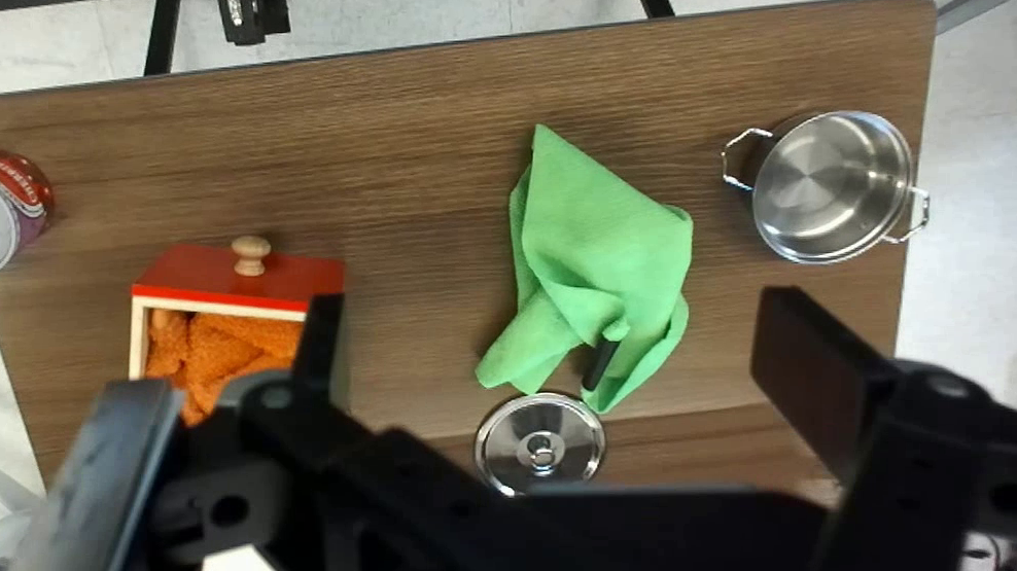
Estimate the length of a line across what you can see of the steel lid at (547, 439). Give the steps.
True size ≈ 9.7 cm
Edge pixels: (474, 455), (602, 428)
Apparent size = √((602 − 474)² + (455 − 428)²) = 131 px
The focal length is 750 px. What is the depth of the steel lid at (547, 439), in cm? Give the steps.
Depth = focal length × true size / apparent size = 750 × 9.7 / 131 = 55.5 cm
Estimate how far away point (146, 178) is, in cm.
49.4
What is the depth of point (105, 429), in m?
0.103
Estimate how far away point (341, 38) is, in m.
1.143
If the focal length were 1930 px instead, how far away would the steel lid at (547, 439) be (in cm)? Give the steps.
Depth = focal length × true size / apparent size = 1930 × 9.7 / 131 = 142.9 cm
